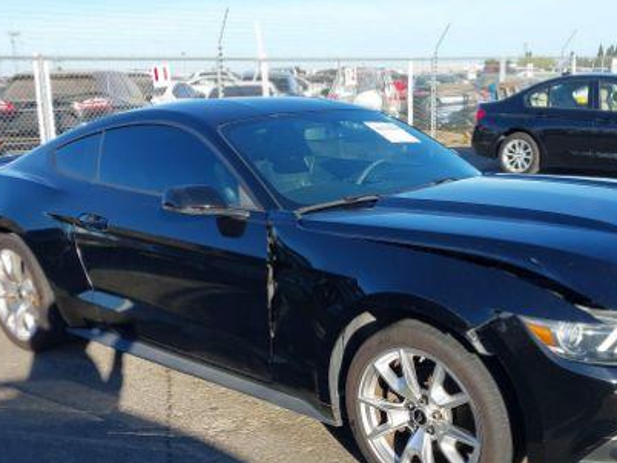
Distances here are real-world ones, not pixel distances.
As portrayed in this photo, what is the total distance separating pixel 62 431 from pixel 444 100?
16304 mm

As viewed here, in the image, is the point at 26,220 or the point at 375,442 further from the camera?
the point at 26,220

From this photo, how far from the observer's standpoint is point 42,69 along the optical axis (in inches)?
459

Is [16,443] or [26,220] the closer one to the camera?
[16,443]

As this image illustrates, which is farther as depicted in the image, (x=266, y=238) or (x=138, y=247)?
(x=138, y=247)

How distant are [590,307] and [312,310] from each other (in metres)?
1.14

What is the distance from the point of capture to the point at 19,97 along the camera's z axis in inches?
534

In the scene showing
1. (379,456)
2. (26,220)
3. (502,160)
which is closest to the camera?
(379,456)

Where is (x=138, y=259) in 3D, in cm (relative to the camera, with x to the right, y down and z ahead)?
(-84, 15, 397)

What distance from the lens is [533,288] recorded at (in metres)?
2.61

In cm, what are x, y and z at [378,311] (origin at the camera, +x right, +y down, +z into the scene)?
(27, 31, 297)

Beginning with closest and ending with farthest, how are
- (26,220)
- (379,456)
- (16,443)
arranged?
(379,456)
(16,443)
(26,220)

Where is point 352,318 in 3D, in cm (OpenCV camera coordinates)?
(17, 34, 306)

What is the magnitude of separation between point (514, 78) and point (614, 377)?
22.1 metres

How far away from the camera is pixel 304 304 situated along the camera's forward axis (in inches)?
127

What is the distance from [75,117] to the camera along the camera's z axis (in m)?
13.1

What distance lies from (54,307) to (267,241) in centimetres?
190

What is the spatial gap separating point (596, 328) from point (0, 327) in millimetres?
4153

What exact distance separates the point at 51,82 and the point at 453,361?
11.5 m

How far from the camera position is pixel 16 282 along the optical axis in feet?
16.3

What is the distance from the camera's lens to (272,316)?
3361 mm

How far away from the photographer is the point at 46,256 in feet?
15.1

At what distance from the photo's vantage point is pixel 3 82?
16.2m
